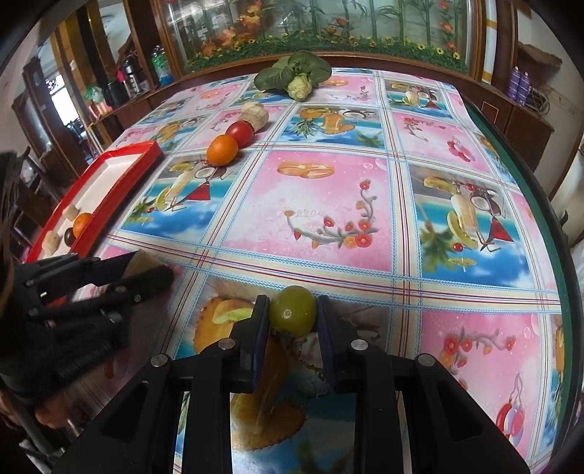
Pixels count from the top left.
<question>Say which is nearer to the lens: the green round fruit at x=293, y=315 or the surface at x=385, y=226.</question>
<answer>It looks like the green round fruit at x=293, y=315 is nearer.</answer>
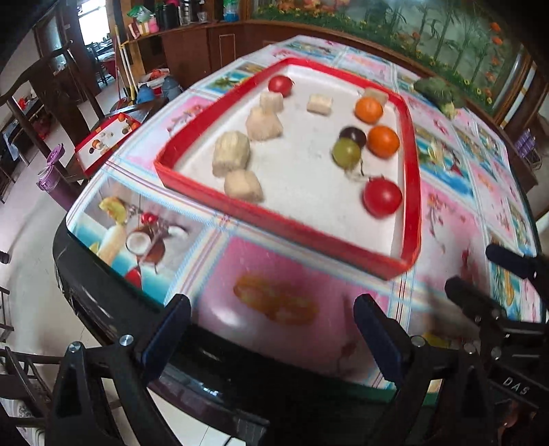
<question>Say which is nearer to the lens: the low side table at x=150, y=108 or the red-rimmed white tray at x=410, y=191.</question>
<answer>It looks like the red-rimmed white tray is nearer.</answer>
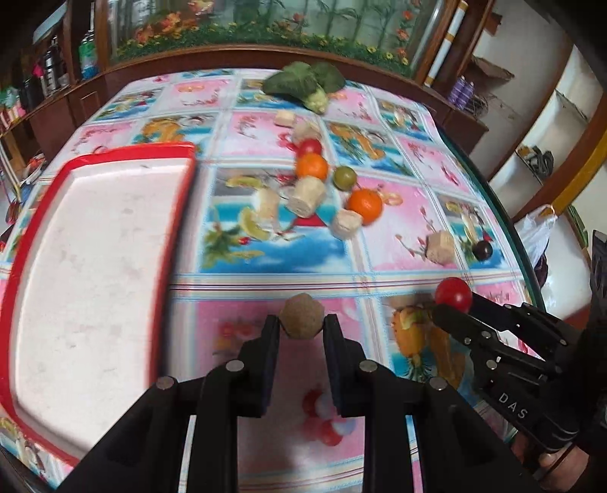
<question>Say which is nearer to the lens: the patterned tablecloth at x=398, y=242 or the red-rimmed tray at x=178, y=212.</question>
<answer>It looks like the red-rimmed tray is nearer.</answer>
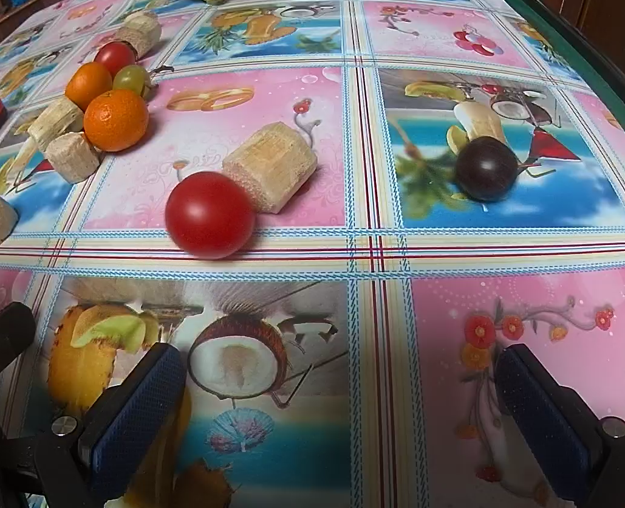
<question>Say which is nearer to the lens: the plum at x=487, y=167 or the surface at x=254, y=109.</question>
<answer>It looks like the plum at x=487, y=167 is nearer.</answer>
